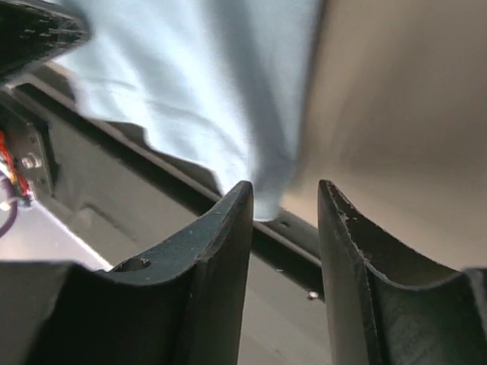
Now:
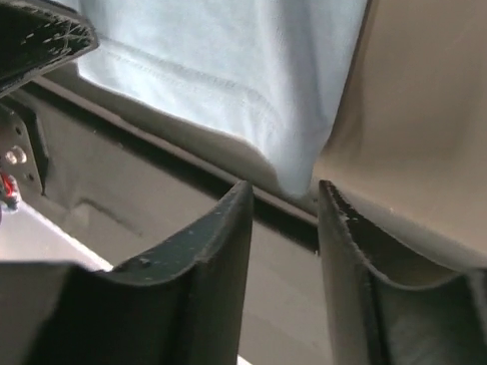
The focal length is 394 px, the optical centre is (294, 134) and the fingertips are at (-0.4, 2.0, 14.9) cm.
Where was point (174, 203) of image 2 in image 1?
[164, 215]
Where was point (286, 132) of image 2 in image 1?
[248, 167]
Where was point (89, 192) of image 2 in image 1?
[92, 198]
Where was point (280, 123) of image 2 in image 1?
[243, 158]
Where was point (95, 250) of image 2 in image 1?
[96, 250]
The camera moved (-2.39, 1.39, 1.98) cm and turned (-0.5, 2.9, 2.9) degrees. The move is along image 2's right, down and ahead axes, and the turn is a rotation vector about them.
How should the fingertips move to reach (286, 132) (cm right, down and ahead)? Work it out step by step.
Same point in image 1: (248, 167)
Lens distortion: small
Corrected for the turn = (248, 167) rotated by (0.5, -2.9, -2.9) degrees = (229, 167)
Parallax in x = 229 - 286 = -57 px
Pixels from centre = 229 - 294 = -65 px
Depth = (focal length * move right - pixels from centre * move ahead) / parallax = (394 * (-2.39) - (-65) * 1.98) / (-57) = (-941.66 - (-128.7)) / (-57) = -812.96 / (-57) = 14.3 cm
Right of the camera = (x - centre x) * depth / focal length = (286 - 294) * 14.3 / 394 = -0.3 cm
Down from the camera = (y - centre y) * depth / focal length = (132 - 134) * 14.3 / 394 = -0.1 cm
Offset = (right, down, depth) - fingertips = (-0.3, -0.1, 14.3) - (-0.4, 2.0, 14.9) = (0.1, -2.1, -0.6) cm
Between the fingers? maybe
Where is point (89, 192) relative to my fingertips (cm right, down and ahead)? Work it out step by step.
Same point in image 1: (92, 198)
Lens distortion: small
Corrected for the turn = (92, 198) rotated by (0.5, -2.9, -2.9) degrees = (70, 207)
Parallax in x = 70 - 89 = -19 px
Pixels from centre = 70 - 294 = -224 px
Depth = (focal length * move right - pixels from centre * move ahead) / parallax = (394 * (-2.39) - (-224) * 1.98) / (-19) = (-941.66 - (-443.52)) / (-19) = -498.14 / (-19) = 26.2 cm
Right of the camera: about -13.8 cm
Down from the camera: about 3.8 cm
Offset = (right, down, depth) - fingertips = (-13.8, 3.8, 26.2) - (-0.4, 2.0, 14.9) = (-13.4, 1.8, 11.3) cm
Between the fingers? no
